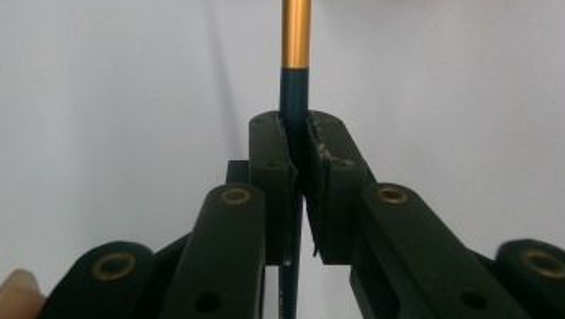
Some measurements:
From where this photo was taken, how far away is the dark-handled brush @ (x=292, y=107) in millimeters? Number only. 89
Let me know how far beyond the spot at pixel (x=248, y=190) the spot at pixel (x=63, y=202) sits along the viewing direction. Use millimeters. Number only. 105
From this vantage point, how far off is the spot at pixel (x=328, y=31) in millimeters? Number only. 199
